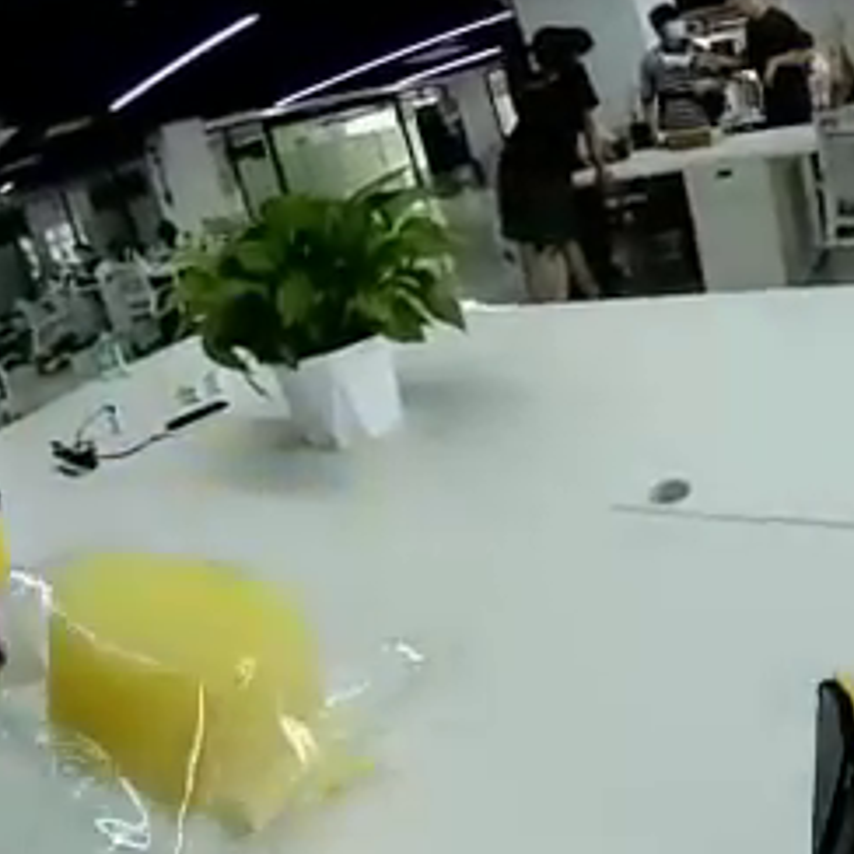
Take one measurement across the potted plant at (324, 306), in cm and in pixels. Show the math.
True size ≈ 27.3 cm
Endpoints: (273, 367), (417, 196)
Size in the image = √((417 − 273)² + (367 − 196)²) = 224 px
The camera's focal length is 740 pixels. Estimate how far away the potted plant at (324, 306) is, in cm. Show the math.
Depth = focal length × true size ÷ size in the image = 740 × 27.3 ÷ 224 = 90.2 cm
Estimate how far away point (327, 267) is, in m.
0.838
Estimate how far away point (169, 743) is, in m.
0.157
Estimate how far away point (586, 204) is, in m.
3.565
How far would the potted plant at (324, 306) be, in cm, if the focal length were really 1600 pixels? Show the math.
Depth = focal length × true size ÷ size in the image = 1600 × 27.3 ÷ 224 = 195.0 cm
